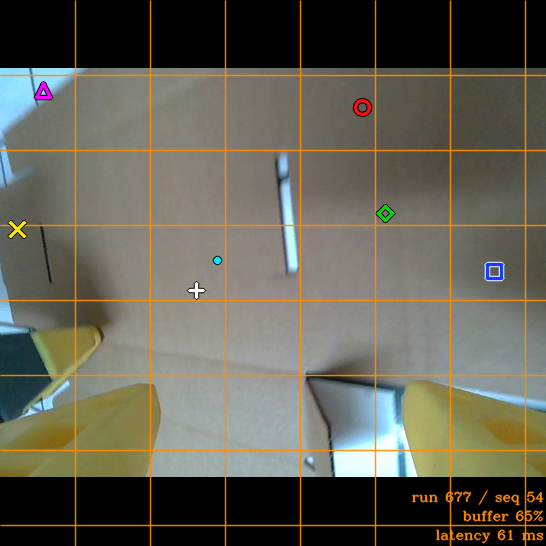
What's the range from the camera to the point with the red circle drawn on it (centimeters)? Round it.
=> Maybe 14 cm.
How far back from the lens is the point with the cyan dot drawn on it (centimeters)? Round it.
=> Its depth is about 20 cm.
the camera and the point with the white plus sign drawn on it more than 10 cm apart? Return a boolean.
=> true
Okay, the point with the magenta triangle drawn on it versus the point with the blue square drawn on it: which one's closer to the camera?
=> The point with the blue square drawn on it is closest.
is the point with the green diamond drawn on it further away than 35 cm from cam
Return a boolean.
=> false
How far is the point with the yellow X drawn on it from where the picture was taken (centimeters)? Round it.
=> It's roughly 36 cm from the lens.
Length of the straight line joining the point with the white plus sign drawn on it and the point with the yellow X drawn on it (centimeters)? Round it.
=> They're about 27 cm apart.
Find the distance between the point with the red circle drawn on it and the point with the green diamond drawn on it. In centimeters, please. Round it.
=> Best guess: 5 cm.
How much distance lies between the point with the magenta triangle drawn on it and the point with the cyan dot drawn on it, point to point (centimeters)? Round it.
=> That's roughly 24 cm.
